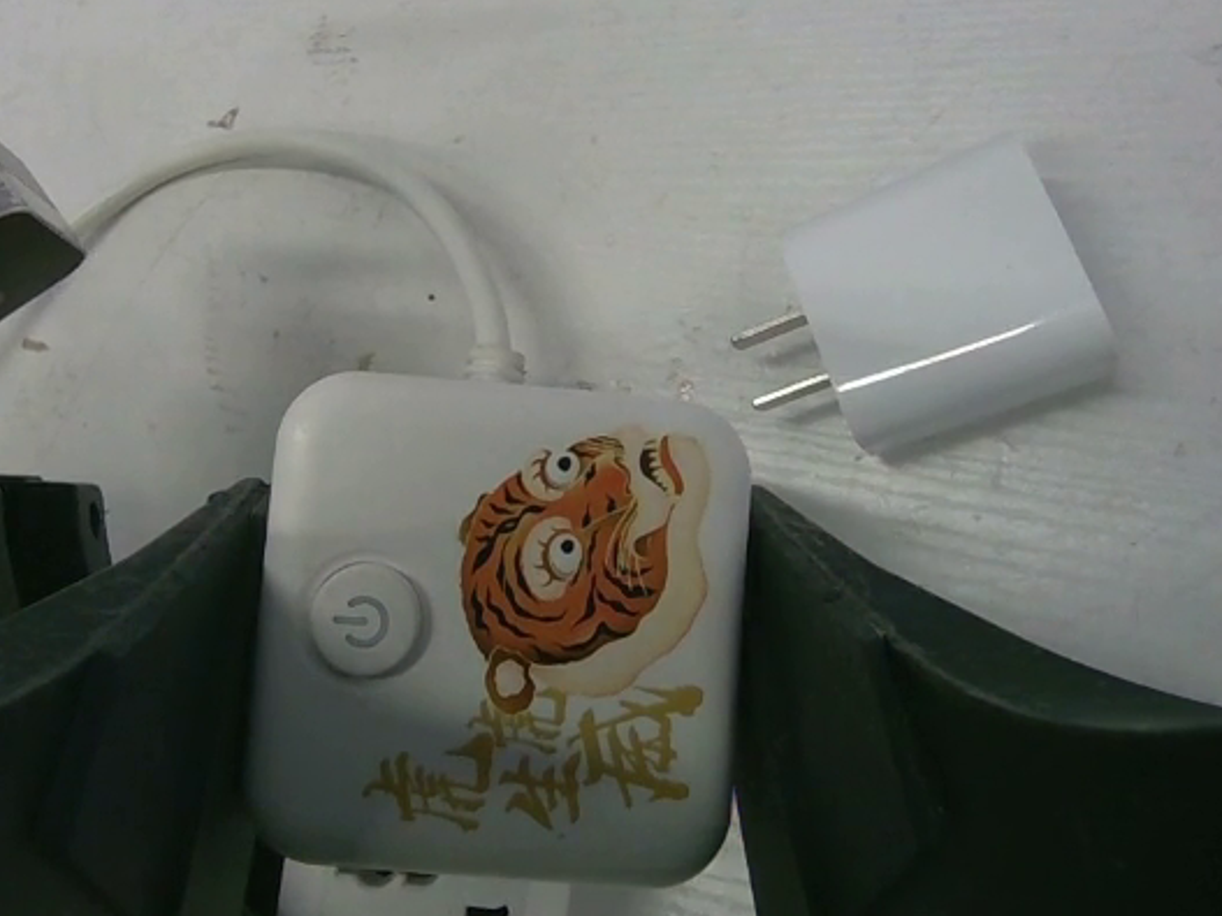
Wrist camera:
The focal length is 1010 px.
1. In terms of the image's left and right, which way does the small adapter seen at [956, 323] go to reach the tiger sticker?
left
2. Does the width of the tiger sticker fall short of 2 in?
yes
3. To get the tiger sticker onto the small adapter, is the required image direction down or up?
up
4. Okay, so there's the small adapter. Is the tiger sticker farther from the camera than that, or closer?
closer
